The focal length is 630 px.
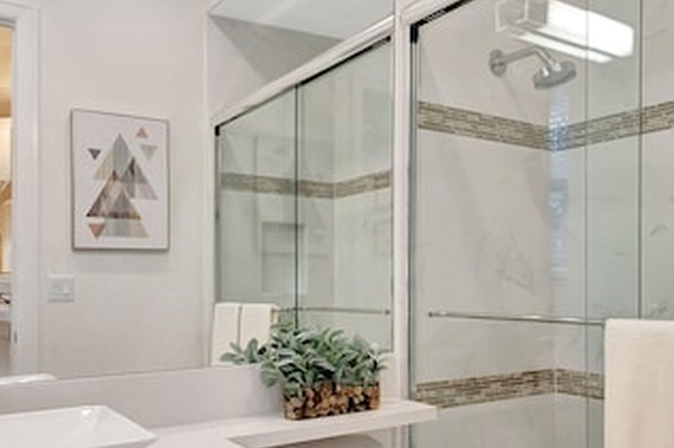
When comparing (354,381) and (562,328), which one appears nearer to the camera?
(354,381)

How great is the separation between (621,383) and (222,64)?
1.34 meters

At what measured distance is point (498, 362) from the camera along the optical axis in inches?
88.7

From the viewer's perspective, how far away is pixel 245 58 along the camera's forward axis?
75.3 inches

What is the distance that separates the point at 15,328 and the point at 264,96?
1008 mm

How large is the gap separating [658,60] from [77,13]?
1.84 m

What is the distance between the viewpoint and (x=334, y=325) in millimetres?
2063

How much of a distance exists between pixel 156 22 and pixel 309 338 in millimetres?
964

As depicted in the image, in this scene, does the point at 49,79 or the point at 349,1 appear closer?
the point at 49,79

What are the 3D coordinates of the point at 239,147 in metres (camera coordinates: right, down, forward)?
(-0.30, -0.22, 1.88)

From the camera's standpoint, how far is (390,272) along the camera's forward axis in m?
2.13

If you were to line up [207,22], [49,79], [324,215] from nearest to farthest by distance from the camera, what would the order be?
[49,79]
[207,22]
[324,215]

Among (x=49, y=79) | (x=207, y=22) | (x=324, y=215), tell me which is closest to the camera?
(x=49, y=79)

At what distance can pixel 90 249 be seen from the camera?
5.04 feet

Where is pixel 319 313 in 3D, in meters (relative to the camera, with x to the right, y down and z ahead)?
(-0.06, 0.29, 2.04)

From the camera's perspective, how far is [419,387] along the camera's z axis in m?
2.07

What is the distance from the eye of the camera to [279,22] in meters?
2.05

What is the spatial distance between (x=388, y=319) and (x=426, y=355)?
0.17m

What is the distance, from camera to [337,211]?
2161mm

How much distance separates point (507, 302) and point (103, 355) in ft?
4.63

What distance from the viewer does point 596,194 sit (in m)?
2.33

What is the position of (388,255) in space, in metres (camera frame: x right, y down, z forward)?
(0.16, 0.11, 2.14)

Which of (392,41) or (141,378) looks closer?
(141,378)
